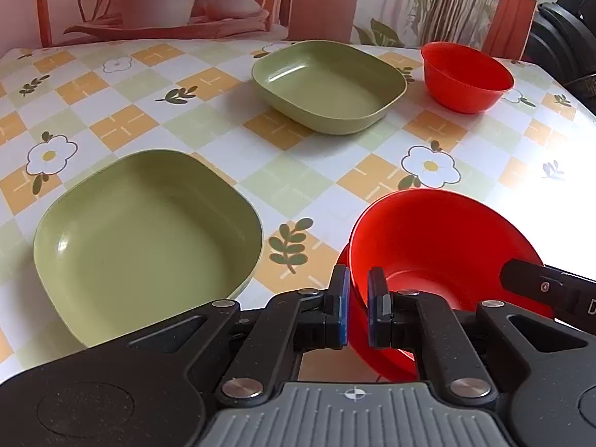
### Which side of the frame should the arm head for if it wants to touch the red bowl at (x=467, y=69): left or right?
right

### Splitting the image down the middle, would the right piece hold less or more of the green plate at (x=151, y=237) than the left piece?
less

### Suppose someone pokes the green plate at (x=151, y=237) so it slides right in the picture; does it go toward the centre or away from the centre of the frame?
toward the centre

